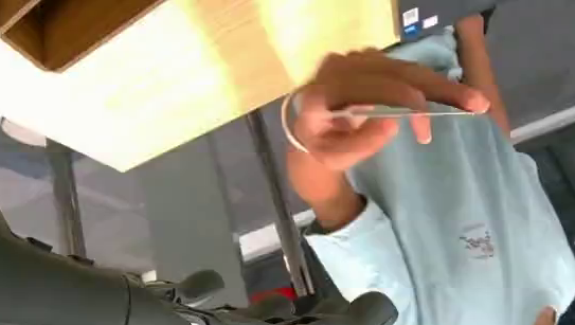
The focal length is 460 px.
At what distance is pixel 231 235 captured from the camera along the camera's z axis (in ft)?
3.577

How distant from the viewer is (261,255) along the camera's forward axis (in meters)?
3.457

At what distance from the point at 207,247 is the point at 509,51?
1.791 m

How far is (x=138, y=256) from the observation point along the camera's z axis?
3.259m

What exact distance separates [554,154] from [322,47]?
3325mm

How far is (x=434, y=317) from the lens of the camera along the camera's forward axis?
621 mm

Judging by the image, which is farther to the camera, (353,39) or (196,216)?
(196,216)

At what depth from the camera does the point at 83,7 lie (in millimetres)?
256

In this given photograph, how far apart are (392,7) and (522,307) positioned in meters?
0.433

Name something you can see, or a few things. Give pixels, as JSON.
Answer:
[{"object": "card", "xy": [401, 113]}]

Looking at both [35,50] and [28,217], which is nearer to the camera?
[35,50]

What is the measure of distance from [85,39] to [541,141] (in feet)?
12.009

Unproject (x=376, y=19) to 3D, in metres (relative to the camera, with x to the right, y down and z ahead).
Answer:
(0.100, -0.162, 0.532)

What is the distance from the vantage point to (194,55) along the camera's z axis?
48.8 cm

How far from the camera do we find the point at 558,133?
3.338 meters

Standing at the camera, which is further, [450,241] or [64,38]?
[450,241]

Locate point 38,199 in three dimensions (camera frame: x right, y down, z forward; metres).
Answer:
(-1.213, 0.181, 2.179)

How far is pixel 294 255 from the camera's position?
1.393 metres
